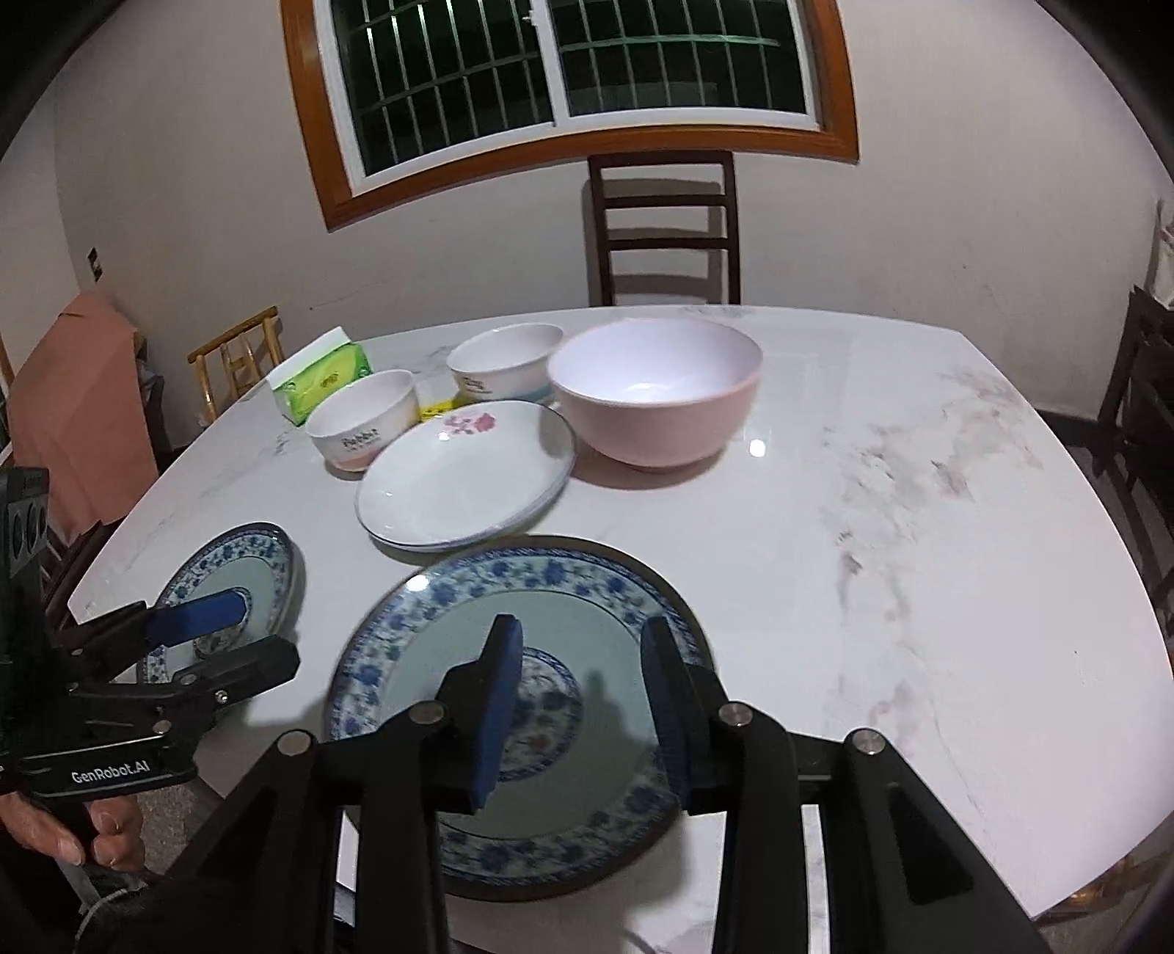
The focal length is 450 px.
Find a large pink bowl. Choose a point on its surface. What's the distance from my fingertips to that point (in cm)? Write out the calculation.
Where the fingertips would meet: at (583, 632), depth ≈ 12.9 cm
Large pink bowl: at (654, 365), depth ≈ 35.7 cm
Ahead = object depth - fingertip depth = 35.7 - 12.9 = 22.8 cm
Right of the fingertips ≈ 6.0 cm
Down from the fingertips ≈ -15.4 cm
Distance = √(ahead² + right² + down²) = √(22.8² + 6.0² + (-15.4)²) = 28.2 cm
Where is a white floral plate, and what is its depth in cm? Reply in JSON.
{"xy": [475, 472], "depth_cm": 36.2}
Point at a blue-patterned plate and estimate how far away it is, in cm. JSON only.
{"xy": [580, 800], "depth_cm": 16.5}
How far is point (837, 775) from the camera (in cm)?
6.1
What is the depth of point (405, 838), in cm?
4.8
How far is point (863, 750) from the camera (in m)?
0.06
